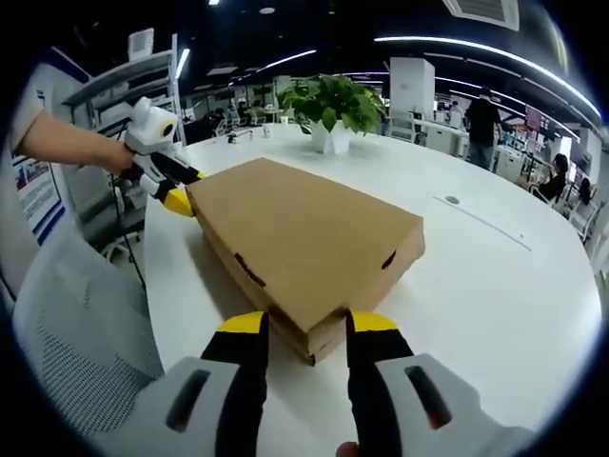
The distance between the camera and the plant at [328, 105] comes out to 54.4 cm.
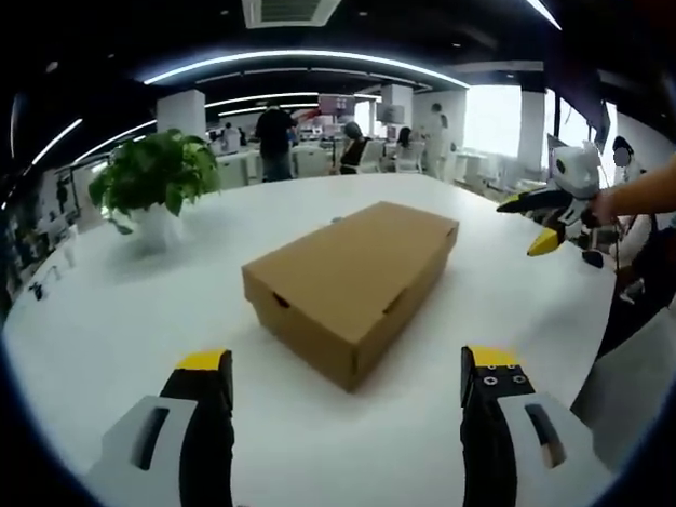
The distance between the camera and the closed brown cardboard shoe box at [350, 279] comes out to 21.6 cm.
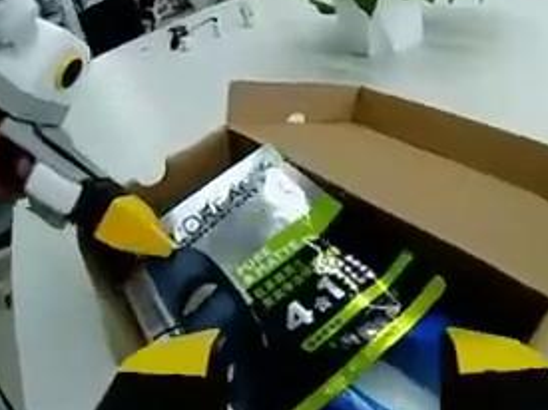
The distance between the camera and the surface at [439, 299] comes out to 19.0 cm.
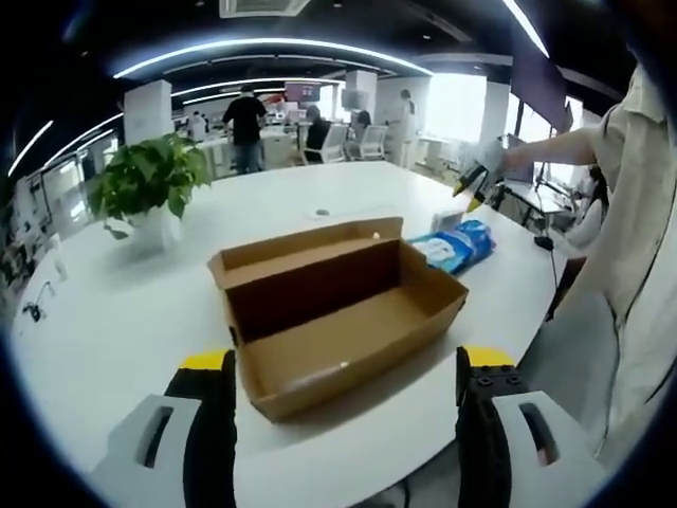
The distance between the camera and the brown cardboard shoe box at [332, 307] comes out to 35.1 cm.
